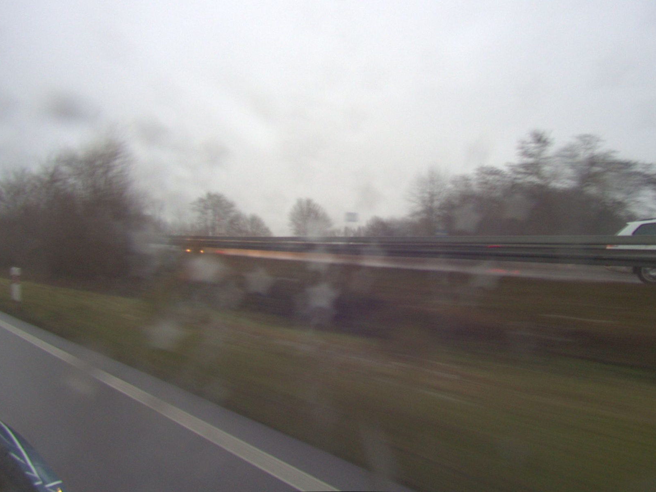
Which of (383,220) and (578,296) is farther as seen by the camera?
(383,220)

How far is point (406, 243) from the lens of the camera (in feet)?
34.0

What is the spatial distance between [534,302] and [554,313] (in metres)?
0.49

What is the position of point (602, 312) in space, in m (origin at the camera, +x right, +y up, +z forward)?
(4.33, -1.01, 6.27)

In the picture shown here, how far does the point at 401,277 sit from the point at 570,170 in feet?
116

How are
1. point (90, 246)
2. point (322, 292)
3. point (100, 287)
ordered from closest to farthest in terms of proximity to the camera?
point (322, 292) → point (100, 287) → point (90, 246)

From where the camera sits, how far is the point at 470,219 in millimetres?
8955

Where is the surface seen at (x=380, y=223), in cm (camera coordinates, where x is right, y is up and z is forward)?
(778, 327, 6027)

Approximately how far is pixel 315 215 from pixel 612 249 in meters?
62.1

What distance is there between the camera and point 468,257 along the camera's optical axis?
899 cm

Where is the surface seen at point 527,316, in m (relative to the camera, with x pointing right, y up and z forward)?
(3.36, -1.15, 6.77)

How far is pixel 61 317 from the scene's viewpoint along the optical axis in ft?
31.1

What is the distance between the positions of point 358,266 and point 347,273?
573 mm

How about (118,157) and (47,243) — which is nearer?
(118,157)

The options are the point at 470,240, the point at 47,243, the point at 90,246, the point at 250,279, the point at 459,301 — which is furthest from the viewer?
the point at 47,243

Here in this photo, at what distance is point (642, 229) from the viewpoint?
22.0ft

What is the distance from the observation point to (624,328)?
573cm

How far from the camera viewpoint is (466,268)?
8.87 metres

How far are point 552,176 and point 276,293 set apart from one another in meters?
38.6

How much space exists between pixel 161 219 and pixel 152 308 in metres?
6.95

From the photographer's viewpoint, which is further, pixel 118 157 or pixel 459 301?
pixel 118 157

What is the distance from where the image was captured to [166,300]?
43.2 ft

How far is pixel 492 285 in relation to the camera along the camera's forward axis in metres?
8.11
